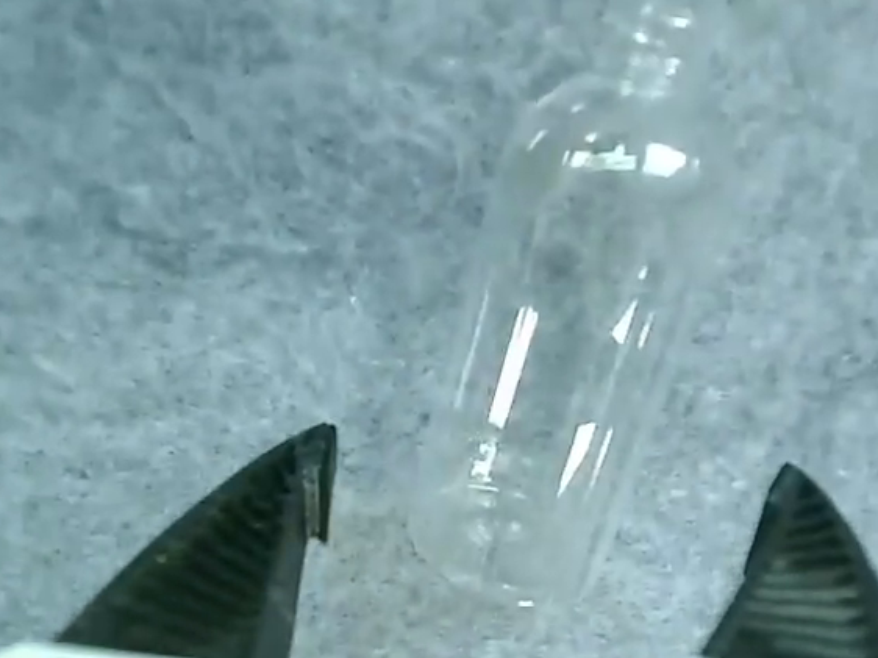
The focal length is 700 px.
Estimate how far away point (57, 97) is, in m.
0.136
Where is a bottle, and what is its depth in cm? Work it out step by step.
Pixel: (606, 207)
Endpoints: (479, 250), (682, 318)
Apparent size = √((682 - 479)² + (318 - 250)²) = 214 px
True size ≈ 4.8 cm
Distance = focal length × true size / apparent size = 700 × 4.8 / 214 = 15.7 cm
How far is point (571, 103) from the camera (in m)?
0.140
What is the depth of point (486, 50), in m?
0.137
